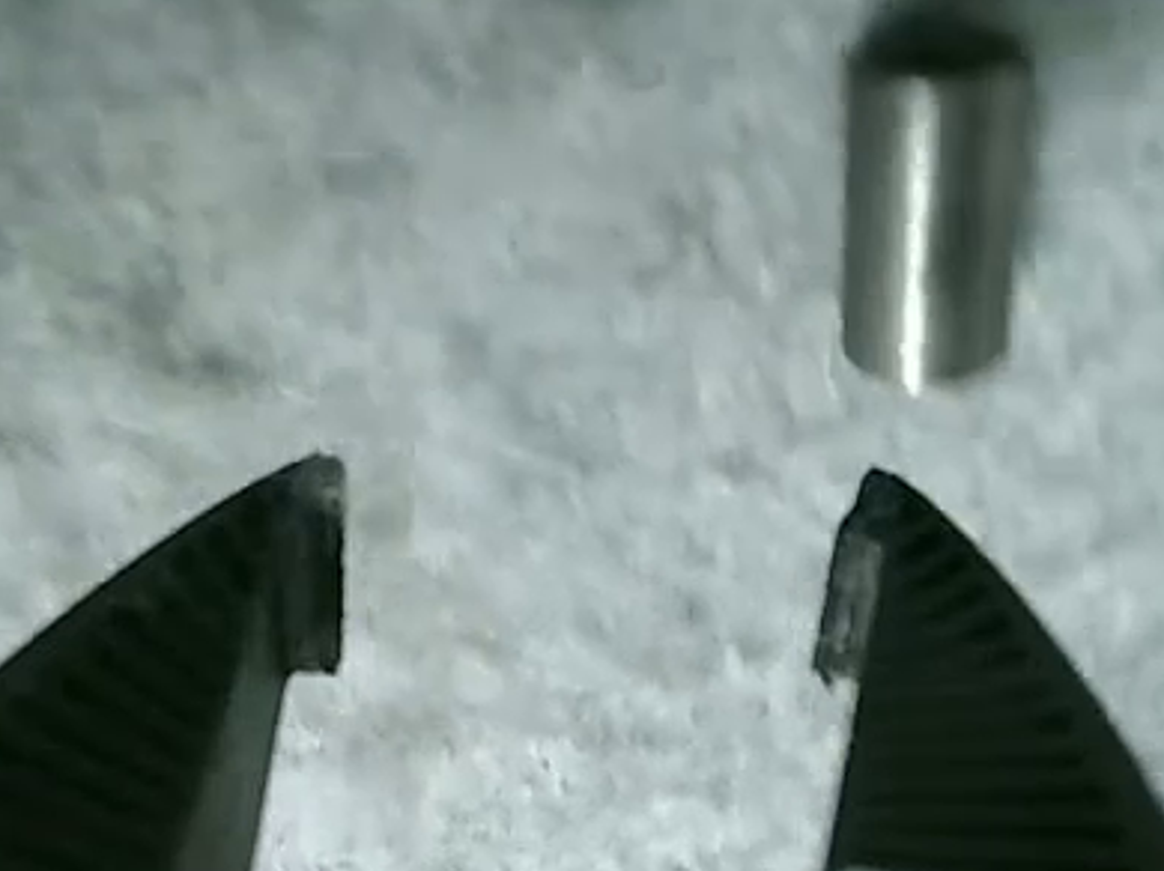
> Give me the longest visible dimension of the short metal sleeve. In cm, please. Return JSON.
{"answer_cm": 3.8}
